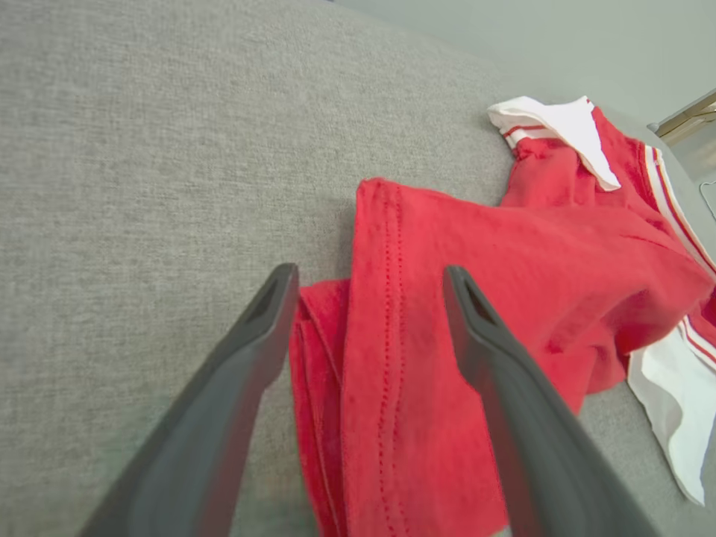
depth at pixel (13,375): 95 millimetres
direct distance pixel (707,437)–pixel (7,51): 430 millimetres
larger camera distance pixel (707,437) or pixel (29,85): pixel (707,437)
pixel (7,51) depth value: 124 millimetres
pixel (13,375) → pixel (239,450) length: 75 millimetres
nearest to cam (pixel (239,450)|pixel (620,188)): pixel (239,450)
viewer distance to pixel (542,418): 63 millimetres
